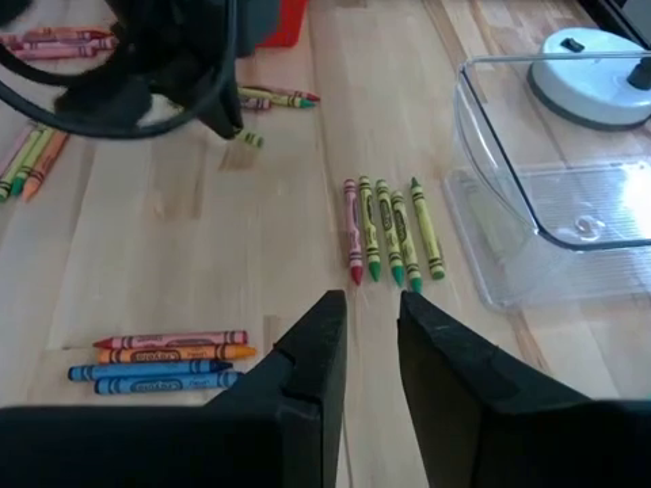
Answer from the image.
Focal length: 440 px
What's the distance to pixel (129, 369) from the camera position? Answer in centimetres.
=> 25.9 centimetres
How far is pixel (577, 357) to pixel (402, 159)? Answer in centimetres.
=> 19.9 centimetres
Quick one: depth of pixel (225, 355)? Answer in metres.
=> 0.268 metres
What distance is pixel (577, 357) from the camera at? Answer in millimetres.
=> 283 millimetres
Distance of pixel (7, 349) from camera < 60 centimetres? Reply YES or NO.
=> YES
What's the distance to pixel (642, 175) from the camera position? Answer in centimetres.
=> 38.1 centimetres
